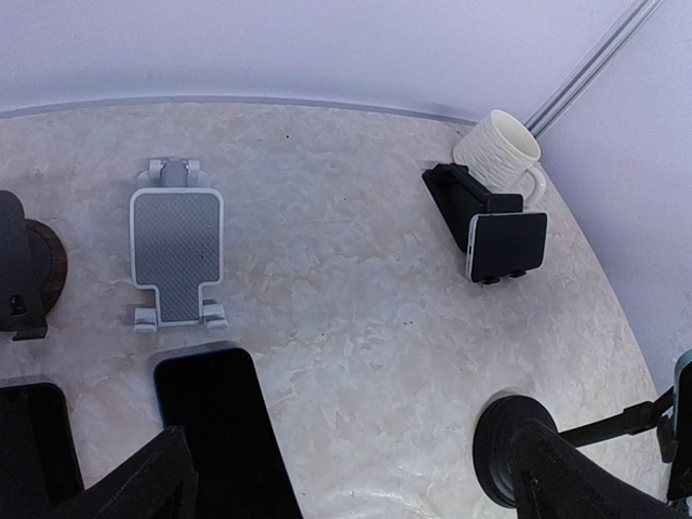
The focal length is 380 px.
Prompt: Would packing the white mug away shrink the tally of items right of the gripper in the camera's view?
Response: Yes.

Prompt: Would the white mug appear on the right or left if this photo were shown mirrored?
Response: Left.

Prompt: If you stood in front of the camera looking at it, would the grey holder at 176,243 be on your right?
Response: Yes.

